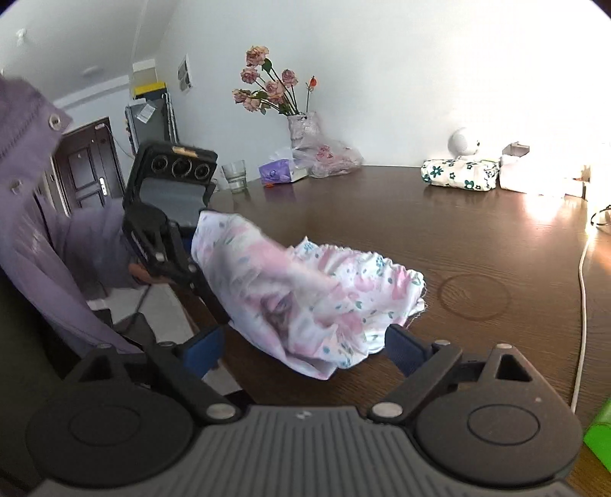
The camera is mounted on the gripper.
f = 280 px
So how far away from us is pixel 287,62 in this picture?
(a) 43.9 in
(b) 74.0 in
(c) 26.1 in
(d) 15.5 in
(a) 43.9 in
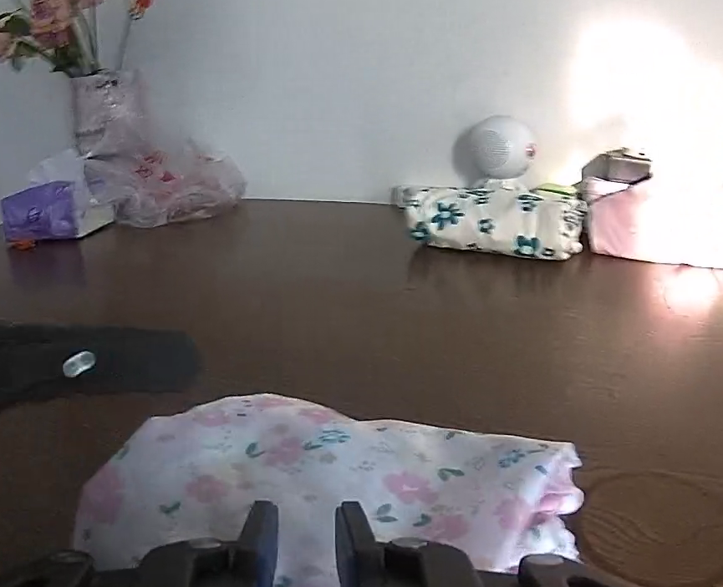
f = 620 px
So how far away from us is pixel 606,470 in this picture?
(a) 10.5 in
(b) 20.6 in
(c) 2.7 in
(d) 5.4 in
(a) 10.5 in
